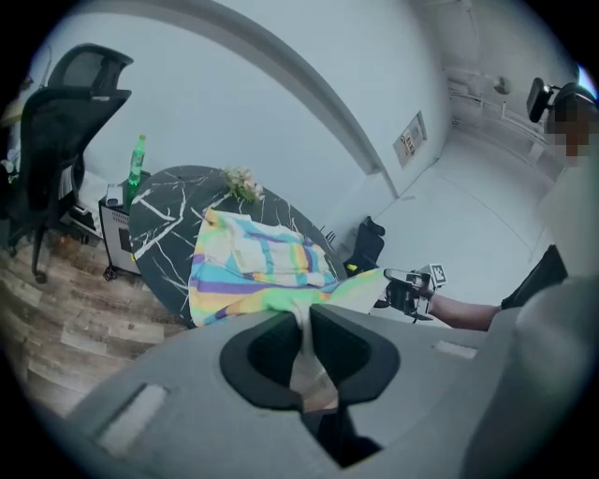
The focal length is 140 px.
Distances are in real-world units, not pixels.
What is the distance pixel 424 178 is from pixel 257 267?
7.712 ft

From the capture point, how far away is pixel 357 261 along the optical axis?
1.57 metres

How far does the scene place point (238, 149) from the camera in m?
0.81

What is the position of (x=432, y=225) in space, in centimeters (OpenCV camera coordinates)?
(163.1, -11.2, 140.2)

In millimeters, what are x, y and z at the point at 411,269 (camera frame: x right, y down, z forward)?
(1354, 437, 1484)

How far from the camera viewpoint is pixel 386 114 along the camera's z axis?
2.810 feet

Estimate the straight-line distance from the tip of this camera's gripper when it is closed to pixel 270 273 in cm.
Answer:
22.3

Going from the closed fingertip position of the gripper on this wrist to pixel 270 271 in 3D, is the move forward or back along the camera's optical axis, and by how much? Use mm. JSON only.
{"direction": "forward", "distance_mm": 206}

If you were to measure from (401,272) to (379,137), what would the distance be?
123.2 cm

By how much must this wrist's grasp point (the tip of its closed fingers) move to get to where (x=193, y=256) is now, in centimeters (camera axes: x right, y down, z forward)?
(-21.1, -1.2, 11.5)

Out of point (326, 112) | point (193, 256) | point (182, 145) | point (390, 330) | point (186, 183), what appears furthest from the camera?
point (326, 112)

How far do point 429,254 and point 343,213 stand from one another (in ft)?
3.88

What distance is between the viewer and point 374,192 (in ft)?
5.01

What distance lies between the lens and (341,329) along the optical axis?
0.07 meters

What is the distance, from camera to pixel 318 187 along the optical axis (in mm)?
1299

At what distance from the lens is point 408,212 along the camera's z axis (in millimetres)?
1635

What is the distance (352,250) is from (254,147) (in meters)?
1.69

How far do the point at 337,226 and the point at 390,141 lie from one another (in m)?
1.09

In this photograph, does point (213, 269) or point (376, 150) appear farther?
point (376, 150)

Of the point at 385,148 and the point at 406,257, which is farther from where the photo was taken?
the point at 406,257

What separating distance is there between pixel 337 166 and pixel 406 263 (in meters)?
1.44

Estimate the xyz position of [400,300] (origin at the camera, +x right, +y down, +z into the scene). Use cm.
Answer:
(27.0, 18.3, 32.6)

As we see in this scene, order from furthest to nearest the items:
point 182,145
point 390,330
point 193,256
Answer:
point 182,145 > point 193,256 > point 390,330

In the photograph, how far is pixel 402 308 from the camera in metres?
0.32

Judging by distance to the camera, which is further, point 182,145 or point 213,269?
point 182,145

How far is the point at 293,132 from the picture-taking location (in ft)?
2.90

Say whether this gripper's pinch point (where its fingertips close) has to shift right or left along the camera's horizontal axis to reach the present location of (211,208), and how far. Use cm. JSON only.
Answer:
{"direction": "left", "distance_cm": 26.8}
